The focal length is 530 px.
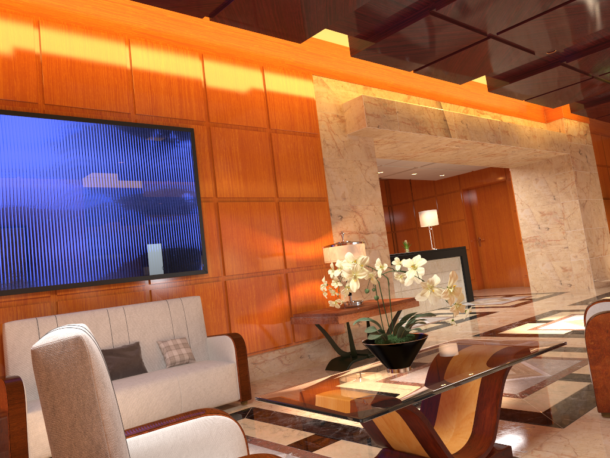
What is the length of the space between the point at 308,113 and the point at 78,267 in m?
3.30

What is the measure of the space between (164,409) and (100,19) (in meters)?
3.51

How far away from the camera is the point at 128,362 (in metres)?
4.09

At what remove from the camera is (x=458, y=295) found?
2.41 meters

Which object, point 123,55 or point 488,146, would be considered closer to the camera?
point 123,55

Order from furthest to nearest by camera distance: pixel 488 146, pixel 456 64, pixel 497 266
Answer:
pixel 497 266 → pixel 488 146 → pixel 456 64

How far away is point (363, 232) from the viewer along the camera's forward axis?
681cm

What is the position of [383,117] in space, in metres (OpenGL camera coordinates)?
(1.03, 1.18, -6.92)

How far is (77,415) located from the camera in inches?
47.1

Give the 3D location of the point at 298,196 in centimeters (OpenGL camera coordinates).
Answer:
(-7, 13, -614)

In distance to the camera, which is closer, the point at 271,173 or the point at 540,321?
the point at 271,173

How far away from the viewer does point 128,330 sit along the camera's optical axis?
4282 millimetres

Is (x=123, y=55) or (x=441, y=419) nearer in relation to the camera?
(x=441, y=419)

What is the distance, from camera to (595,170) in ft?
37.7

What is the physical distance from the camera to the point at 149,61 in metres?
5.16

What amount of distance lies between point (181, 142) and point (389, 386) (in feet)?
11.7

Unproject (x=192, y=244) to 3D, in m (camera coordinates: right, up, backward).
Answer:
(-1.08, -0.35, -5.07)

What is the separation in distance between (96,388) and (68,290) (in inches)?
134

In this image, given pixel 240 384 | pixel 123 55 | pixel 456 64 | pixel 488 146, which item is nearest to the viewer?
pixel 240 384

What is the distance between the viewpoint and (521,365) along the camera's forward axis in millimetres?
4613

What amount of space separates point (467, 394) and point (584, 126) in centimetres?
1055

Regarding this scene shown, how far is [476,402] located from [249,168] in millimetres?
3668

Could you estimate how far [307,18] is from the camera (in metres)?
4.77
